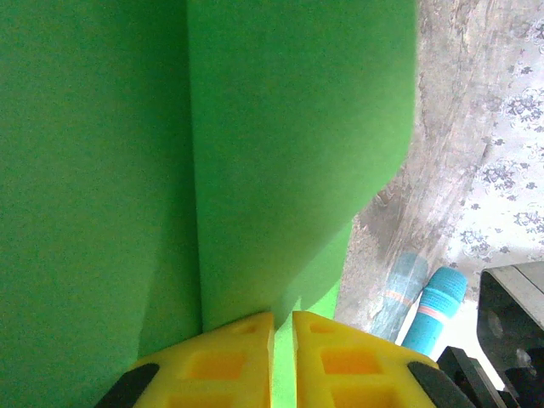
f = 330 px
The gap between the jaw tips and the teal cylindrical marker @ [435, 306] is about 37.6 centimetres.
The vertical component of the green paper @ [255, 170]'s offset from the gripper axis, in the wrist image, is 4.8 centimetres up.
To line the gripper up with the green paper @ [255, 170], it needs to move 0.6 centimetres left.
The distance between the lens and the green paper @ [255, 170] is 7.1 centimetres.
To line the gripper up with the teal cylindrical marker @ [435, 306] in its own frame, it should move 19.0 centimetres right and 21.4 centimetres down.
